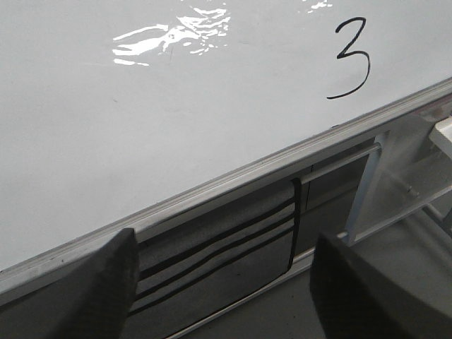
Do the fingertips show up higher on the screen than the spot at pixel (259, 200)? No.
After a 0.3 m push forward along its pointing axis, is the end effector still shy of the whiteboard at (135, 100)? No.
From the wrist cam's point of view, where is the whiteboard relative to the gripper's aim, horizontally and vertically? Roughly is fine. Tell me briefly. Go 0.08 m left and 0.01 m up.
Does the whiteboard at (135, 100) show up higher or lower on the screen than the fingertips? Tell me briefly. In the photo, the whiteboard at (135, 100) appears higher than the fingertips.
